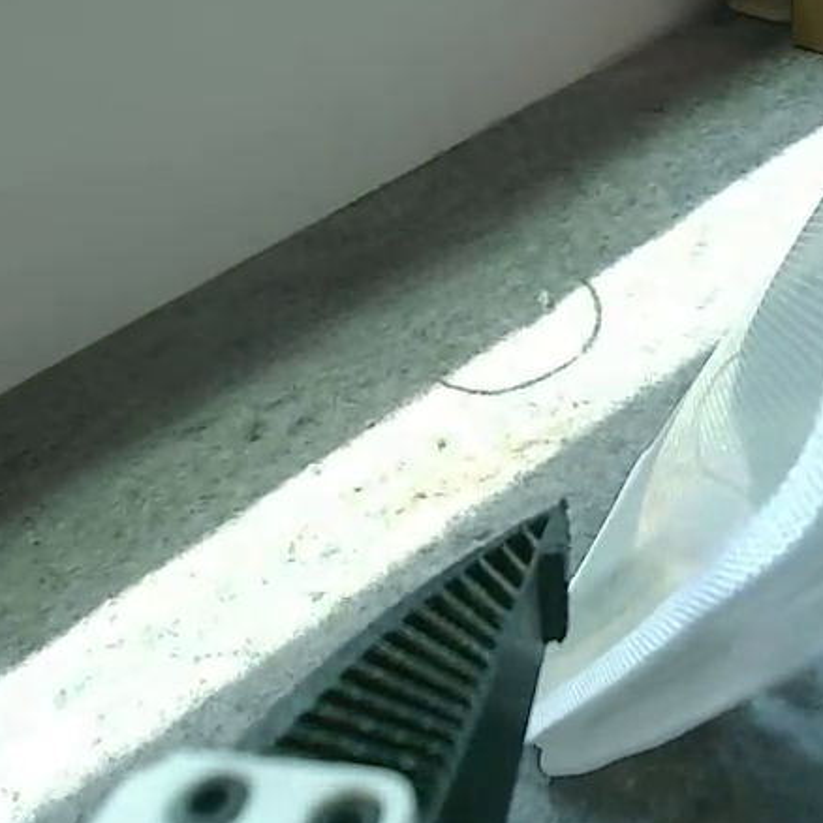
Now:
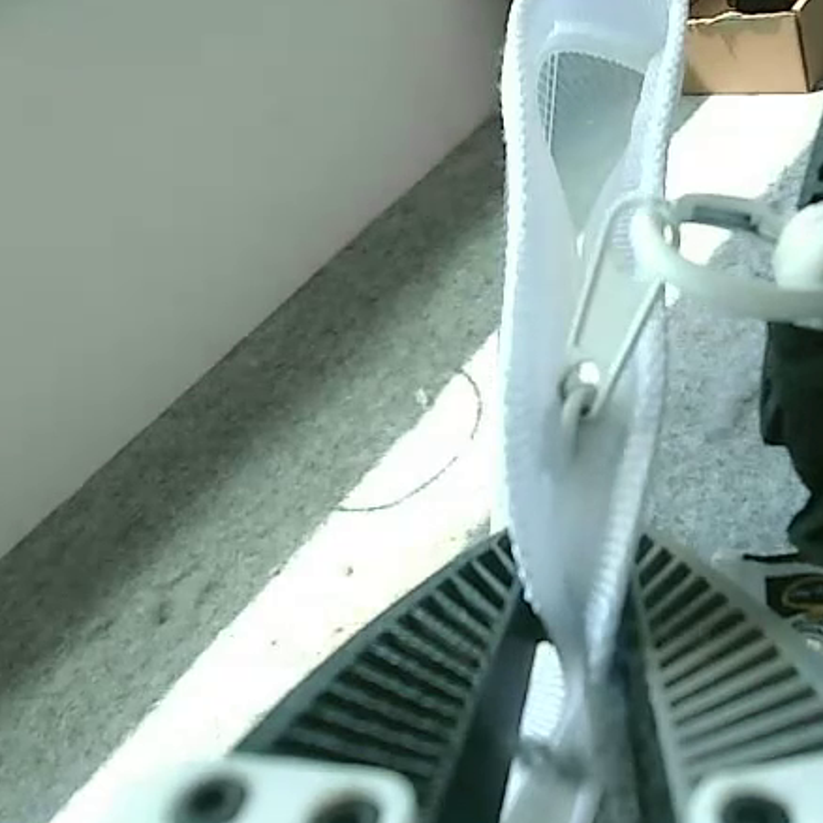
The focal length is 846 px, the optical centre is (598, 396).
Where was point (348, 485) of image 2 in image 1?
[455, 362]
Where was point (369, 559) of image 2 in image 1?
[463, 438]
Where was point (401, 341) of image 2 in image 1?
[533, 237]
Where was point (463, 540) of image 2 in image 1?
[556, 446]
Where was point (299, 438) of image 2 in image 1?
[413, 305]
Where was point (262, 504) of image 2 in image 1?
[367, 357]
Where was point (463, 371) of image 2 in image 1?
[589, 283]
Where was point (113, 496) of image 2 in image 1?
[223, 309]
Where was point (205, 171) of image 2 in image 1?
[383, 18]
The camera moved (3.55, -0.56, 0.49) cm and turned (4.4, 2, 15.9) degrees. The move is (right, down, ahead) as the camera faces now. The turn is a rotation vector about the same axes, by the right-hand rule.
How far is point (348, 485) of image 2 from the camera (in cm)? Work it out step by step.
Match in image 1: (455, 362)
Lens distortion: small
Without the rotation = (455, 362) rotated by (-4.4, -2, -15.9) degrees = (430, 471)
Disparity in x = 430 - 348 = 82 px
Pixels from centre = 430 - 598 = -168 px
Depth = (focal length · move right - pixels from centre · move ahead) / disparity = (846 · 3.55 - (-168) · 0.49) / 82 = (3003.3 - (-82.32)) / 82 = 3085.62 / 82 = 37.6 cm
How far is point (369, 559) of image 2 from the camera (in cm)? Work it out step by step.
Match in image 1: (463, 438)
Lens distortion: small
Without the rotation = (463, 438) rotated by (-4.4, -2, -15.9) degrees = (458, 543)
Disparity in x = 458 - 369 = 89 px
Pixels from centre = 458 - 598 = -140 px
Depth = (focal length · move right - pixels from centre · move ahead) / disparity = (846 · 3.55 - (-140) · 0.49) / 89 = (3003.3 - (-68.6)) / 89 = 3071.9 / 89 = 34.5 cm
